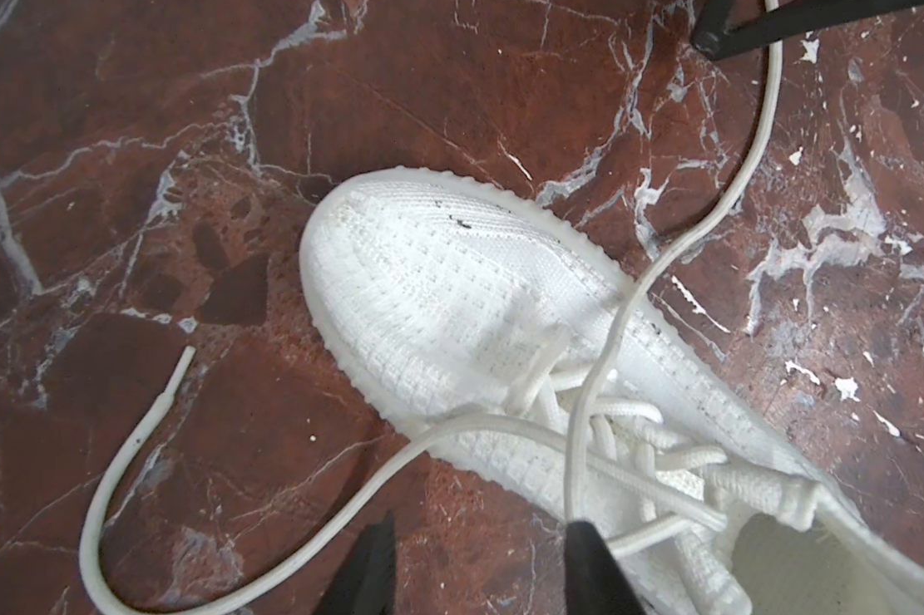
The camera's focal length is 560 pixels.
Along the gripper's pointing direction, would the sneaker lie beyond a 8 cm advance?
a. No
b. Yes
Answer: b.
